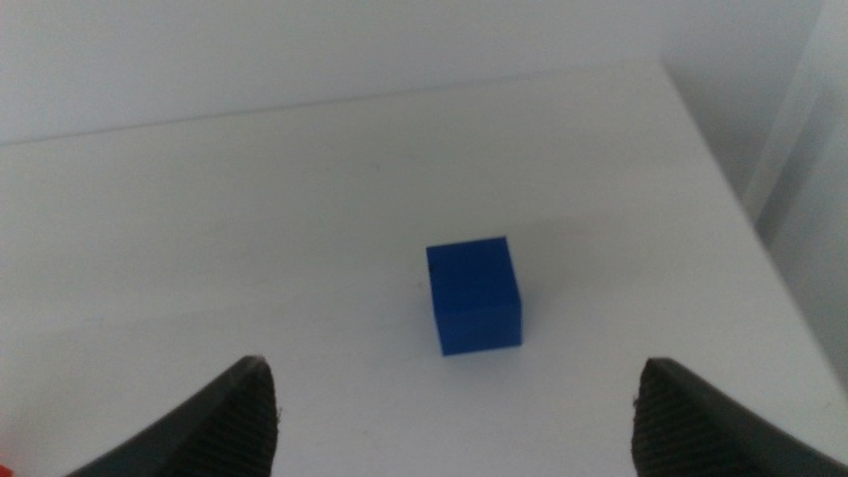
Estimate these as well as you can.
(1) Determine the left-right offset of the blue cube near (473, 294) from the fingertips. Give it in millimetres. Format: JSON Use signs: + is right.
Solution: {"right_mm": 22}
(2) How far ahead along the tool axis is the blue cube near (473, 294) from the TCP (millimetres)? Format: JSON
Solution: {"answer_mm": 210}
